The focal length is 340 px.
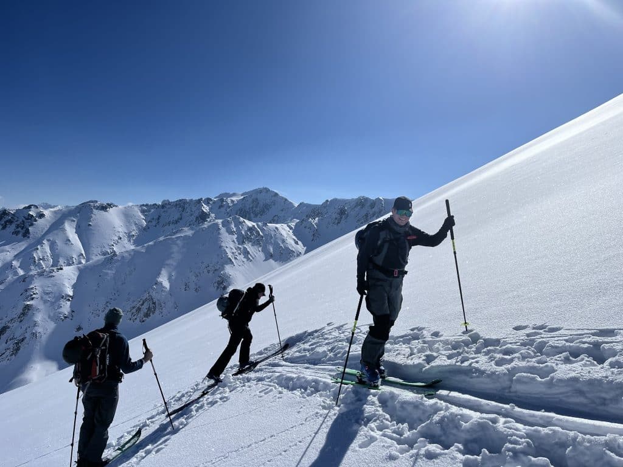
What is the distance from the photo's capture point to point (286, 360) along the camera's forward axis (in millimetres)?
7078

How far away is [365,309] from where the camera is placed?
888cm

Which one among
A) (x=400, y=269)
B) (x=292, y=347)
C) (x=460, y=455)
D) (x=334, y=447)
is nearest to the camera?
(x=460, y=455)

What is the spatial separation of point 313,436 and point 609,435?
9.09 ft

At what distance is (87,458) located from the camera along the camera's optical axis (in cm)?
506

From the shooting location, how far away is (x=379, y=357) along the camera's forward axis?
5043 mm

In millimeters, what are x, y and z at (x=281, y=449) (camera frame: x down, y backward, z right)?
(2488, -3893, -346)

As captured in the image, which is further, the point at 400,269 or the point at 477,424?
the point at 400,269

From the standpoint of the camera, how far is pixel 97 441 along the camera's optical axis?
512cm

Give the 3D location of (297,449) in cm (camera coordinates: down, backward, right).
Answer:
(243, -381, -16)

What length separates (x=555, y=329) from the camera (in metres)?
4.30

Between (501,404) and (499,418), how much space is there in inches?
12.0

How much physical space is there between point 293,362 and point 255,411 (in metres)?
1.74

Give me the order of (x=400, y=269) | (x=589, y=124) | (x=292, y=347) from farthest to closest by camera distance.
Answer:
(x=589, y=124) → (x=292, y=347) → (x=400, y=269)

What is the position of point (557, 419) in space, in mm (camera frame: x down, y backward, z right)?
(1726, -3143, 2285)

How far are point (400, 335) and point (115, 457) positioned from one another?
5.08m

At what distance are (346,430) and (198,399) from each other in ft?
12.1

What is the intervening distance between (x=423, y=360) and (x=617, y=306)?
8.13ft

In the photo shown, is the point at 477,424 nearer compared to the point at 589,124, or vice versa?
the point at 477,424

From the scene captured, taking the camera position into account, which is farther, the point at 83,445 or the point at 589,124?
the point at 589,124

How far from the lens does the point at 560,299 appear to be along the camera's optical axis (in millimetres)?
4938

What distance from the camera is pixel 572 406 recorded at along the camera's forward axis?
10.9ft

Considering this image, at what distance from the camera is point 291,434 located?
414 centimetres
